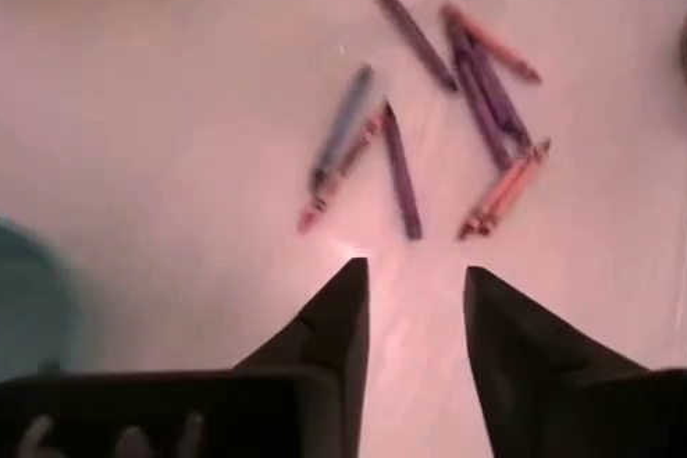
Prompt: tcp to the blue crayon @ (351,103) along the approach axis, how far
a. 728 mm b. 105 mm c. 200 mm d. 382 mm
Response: c.

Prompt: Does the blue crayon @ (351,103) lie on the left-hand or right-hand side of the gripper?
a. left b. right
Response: a.

